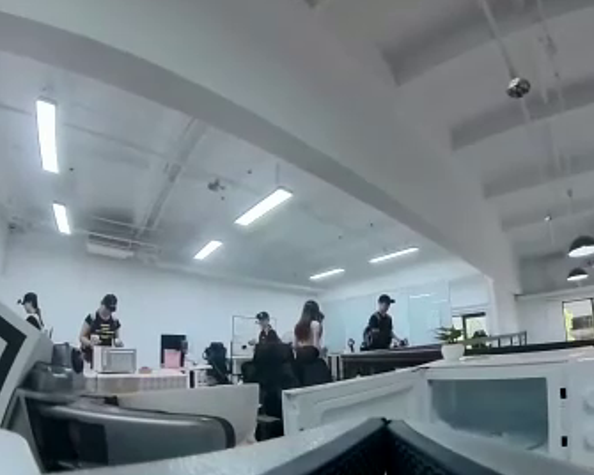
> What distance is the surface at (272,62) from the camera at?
5.2 ft
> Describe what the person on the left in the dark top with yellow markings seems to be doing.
They seem to be working with something at a table, behind a white box-shaped appliance.
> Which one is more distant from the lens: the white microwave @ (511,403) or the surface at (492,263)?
The surface at (492,263)
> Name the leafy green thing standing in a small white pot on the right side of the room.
A potted plant.
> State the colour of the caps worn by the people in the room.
The caps are black.
